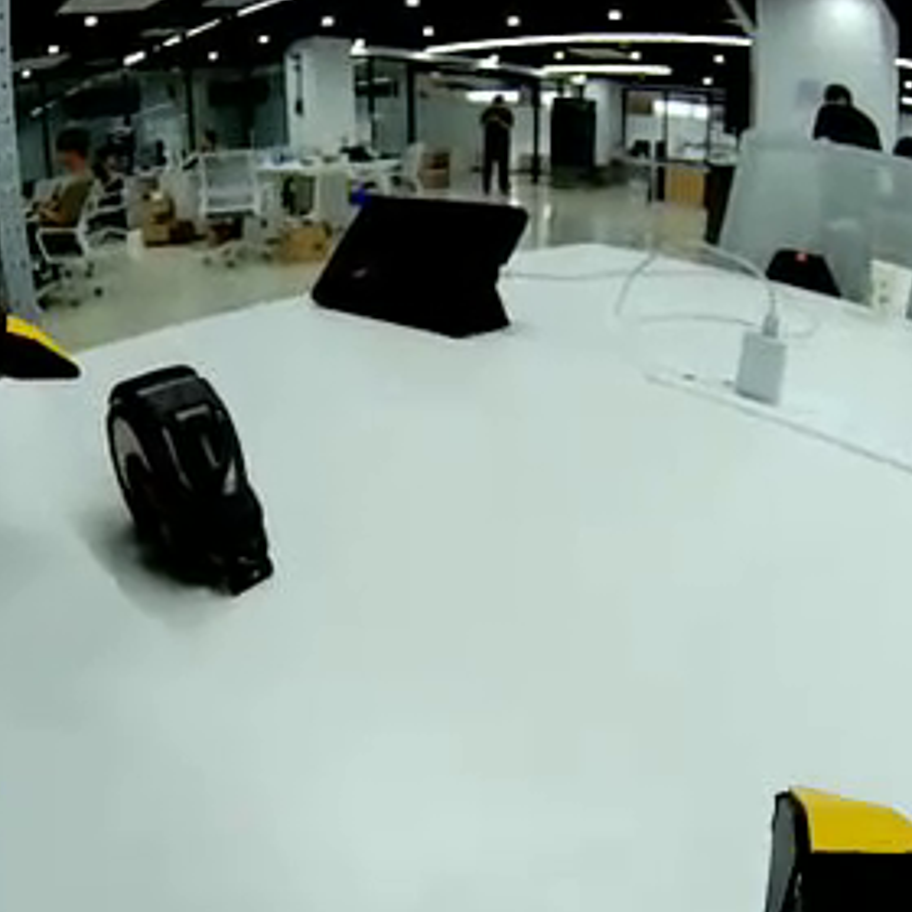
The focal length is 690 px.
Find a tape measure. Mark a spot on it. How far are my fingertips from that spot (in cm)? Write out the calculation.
Where the fingertips would meet: at (400, 773), depth ≈ 12.5 cm
Tape measure: at (190, 480), depth ≈ 29.4 cm
Forward = object depth - fingertip depth = 29.4 - 12.5 = 16.9 cm
Right of the fingertips ≈ -8.7 cm
Down from the fingertips ≈ -5.2 cm
Total distance = √(forward² + right² + down²) = √(16.9² + (-8.7)² + (-5.2)²) = 19.7 cm
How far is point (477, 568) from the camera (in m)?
0.312
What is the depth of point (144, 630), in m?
0.278
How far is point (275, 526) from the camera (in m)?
0.350
